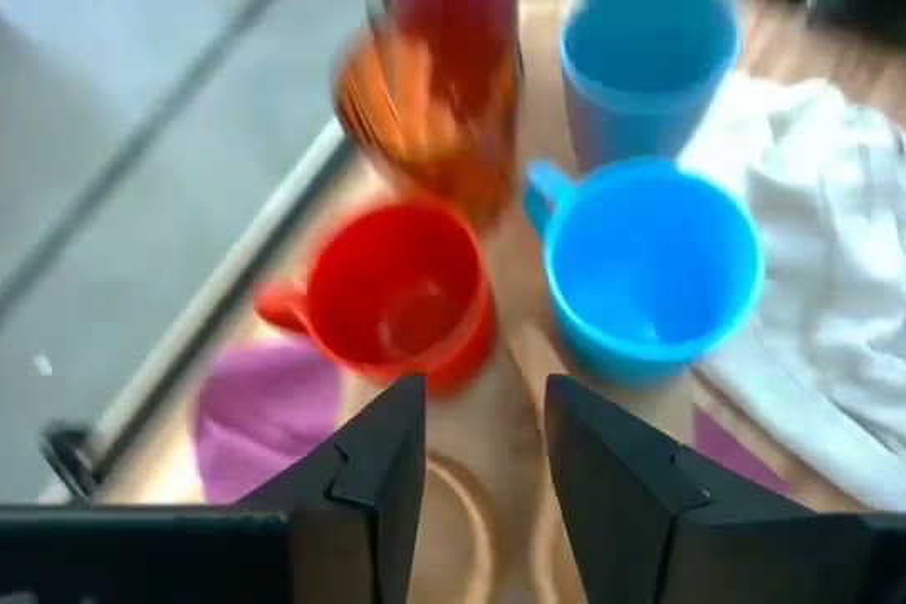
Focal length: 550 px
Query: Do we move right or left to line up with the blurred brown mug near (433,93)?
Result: Left
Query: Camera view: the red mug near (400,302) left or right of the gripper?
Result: Left
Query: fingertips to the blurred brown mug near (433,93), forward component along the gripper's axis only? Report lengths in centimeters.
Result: 18.2 centimeters
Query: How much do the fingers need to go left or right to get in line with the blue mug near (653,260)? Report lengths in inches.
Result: Right: 3.6 inches
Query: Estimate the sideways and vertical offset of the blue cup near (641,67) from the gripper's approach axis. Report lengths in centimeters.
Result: Right: 9.2 centimeters, up: 7.6 centimeters
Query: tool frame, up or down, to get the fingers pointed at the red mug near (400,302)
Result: Down
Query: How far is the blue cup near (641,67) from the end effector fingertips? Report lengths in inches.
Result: 9.6 inches
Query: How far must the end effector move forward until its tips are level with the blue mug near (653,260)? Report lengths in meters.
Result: 0.160 meters
